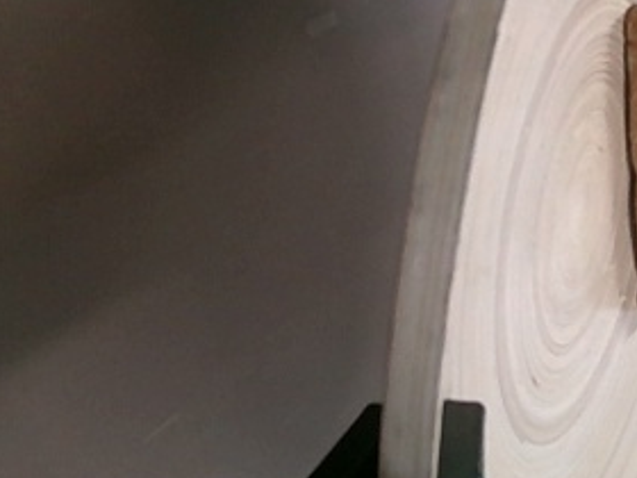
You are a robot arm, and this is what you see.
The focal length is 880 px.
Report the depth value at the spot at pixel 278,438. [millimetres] roughly 333 millimetres
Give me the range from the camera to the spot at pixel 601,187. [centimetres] roughly 24.6 centimetres
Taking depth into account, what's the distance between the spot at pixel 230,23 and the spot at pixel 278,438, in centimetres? roughly 15.0 centimetres
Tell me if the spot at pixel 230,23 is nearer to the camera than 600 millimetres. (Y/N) Y
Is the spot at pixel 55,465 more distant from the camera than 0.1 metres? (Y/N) Y
